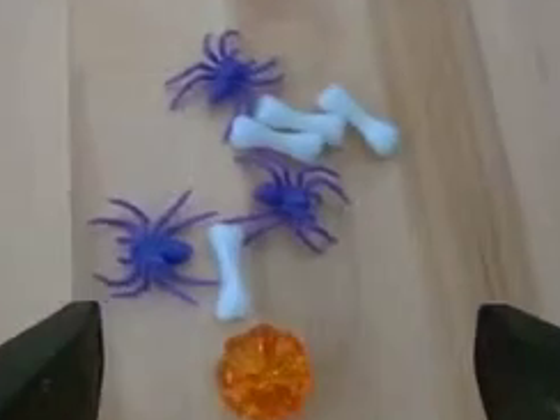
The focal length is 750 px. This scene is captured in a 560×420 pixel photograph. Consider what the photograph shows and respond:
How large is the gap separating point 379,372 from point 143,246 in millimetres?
68

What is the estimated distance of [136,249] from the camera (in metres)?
0.189

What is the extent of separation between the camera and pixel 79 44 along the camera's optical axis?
0.204 metres

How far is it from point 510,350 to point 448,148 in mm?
126

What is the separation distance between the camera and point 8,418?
70 mm

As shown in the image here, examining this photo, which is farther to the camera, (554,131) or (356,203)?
(554,131)

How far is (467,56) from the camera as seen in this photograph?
229 mm

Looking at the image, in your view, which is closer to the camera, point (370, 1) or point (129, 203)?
point (129, 203)

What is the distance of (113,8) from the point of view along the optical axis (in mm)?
210

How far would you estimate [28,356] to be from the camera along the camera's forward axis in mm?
83

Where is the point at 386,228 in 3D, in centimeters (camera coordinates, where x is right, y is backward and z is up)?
(2.8, -20.5, -0.5)

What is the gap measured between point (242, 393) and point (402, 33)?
11.8 cm

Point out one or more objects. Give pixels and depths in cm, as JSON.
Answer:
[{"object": "orange pumpkin", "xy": [265, 375], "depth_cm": 17.6}]

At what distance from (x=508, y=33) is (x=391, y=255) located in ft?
0.277

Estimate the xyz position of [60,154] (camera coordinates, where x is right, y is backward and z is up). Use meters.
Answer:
(-0.058, -0.193, 0.015)

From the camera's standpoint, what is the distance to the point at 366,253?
20.1 centimetres

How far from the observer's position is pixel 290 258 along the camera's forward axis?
196mm

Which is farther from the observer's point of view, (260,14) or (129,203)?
(260,14)
